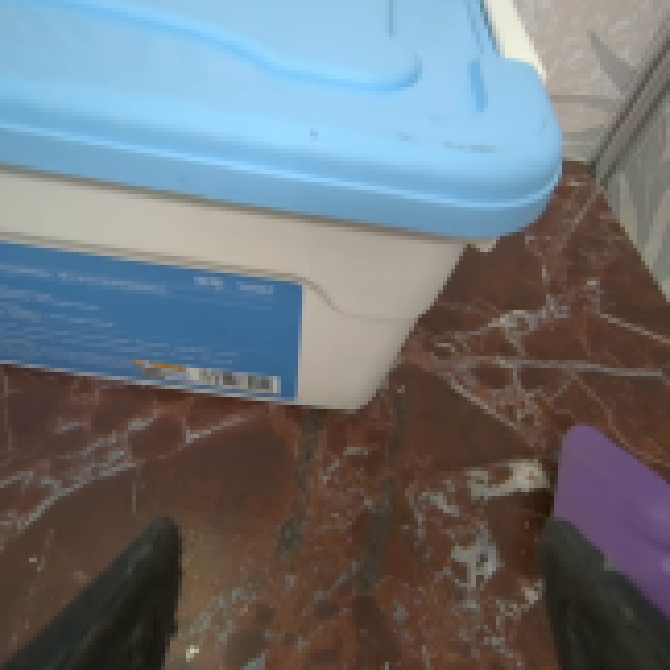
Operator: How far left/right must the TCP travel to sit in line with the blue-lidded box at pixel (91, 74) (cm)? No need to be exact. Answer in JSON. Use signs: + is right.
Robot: {"right_cm": -7}
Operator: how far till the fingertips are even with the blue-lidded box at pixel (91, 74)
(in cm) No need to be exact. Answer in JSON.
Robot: {"result_cm": 7}
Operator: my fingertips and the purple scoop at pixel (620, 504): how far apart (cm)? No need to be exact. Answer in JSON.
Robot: {"result_cm": 21}
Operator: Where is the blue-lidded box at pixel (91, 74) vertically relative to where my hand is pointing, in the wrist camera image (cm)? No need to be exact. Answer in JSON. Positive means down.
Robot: {"down_cm": -8}
